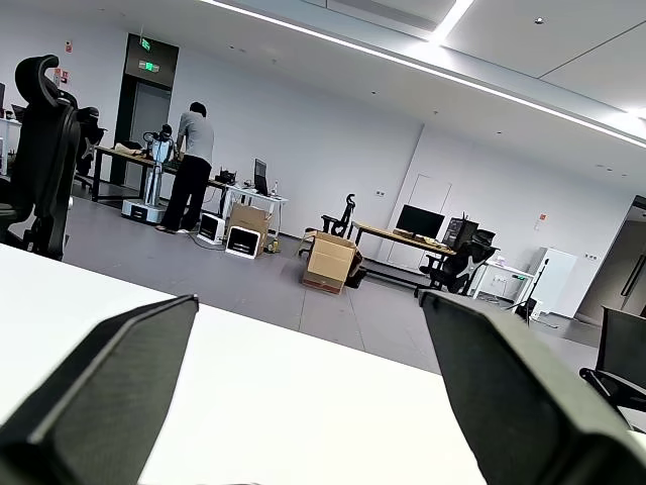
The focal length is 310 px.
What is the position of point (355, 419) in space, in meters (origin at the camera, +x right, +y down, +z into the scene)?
(0.040, 0.169, 0.337)

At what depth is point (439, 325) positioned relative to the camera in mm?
87

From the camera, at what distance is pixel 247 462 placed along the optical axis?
256 millimetres

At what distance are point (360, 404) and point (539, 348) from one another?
0.34m

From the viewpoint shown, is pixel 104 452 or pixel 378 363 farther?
pixel 378 363

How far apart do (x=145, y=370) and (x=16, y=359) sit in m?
0.34

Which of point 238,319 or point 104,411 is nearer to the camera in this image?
point 104,411

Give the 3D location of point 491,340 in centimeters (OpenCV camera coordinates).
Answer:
(3.7, 1.6, 6.6)

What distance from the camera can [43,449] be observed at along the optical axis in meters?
0.04

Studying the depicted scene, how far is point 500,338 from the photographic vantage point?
0.06m

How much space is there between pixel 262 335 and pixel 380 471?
22.9 centimetres

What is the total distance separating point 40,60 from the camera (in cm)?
87.7

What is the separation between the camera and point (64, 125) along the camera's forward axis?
901mm

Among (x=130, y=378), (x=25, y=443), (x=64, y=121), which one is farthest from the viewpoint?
(x=64, y=121)

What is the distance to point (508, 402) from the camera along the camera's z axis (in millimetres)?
61

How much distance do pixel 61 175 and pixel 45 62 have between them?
0.33 m

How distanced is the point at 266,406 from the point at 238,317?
0.18 metres

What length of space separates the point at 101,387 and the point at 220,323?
15.98 inches

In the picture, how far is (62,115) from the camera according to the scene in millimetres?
897

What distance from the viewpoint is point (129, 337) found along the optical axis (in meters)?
0.06

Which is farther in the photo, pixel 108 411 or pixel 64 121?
pixel 64 121

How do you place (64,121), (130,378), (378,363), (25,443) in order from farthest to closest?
(64,121)
(378,363)
(130,378)
(25,443)

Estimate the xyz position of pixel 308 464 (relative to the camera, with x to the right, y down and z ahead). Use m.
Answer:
(-0.010, 0.174, 0.270)
